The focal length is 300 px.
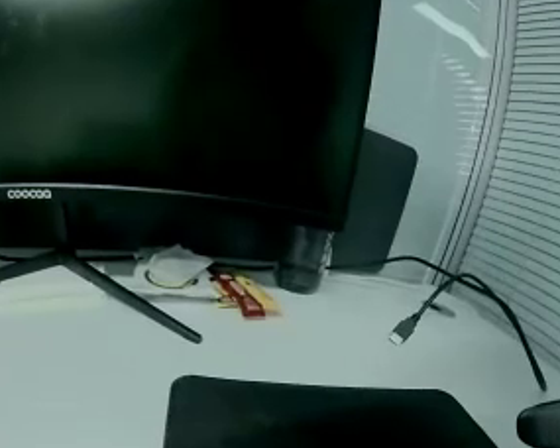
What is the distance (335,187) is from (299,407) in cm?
21.5

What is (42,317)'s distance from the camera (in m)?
0.209

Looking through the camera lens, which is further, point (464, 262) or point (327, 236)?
point (464, 262)

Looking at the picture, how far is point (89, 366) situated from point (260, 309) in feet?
0.579

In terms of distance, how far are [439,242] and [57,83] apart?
746 mm

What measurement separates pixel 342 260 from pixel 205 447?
1.442ft

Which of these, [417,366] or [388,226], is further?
[388,226]

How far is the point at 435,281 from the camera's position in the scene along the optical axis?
27.36 inches

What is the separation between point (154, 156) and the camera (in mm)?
256

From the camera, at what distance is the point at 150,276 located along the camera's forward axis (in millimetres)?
306

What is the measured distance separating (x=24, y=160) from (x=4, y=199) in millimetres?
41

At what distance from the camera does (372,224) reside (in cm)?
53.9

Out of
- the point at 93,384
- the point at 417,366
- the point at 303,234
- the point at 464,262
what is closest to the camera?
the point at 93,384

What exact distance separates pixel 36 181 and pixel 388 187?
1.655ft

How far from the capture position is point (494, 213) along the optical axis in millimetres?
637

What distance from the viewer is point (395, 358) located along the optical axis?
29.5 centimetres

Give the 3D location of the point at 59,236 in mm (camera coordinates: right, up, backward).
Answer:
(-256, 1, -299)

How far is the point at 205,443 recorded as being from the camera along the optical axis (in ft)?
0.432

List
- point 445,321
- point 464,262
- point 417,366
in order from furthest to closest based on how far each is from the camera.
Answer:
point 464,262, point 445,321, point 417,366

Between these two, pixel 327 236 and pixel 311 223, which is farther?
pixel 327 236

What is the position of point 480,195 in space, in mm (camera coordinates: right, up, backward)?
(463, 90, -668)

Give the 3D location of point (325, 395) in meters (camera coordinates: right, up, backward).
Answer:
(0.039, -0.129, -0.202)

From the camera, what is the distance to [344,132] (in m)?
0.309
